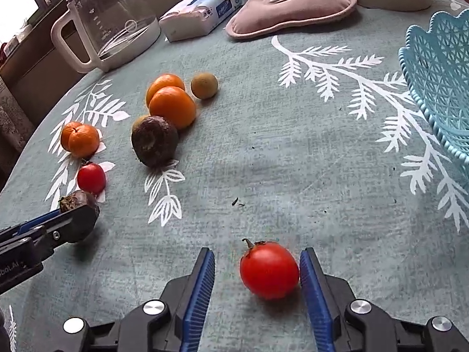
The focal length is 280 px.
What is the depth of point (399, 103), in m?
0.174
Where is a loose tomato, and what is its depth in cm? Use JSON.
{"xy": [269, 270], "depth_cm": 11.2}
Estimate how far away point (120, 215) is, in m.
0.197
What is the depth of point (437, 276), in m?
0.103
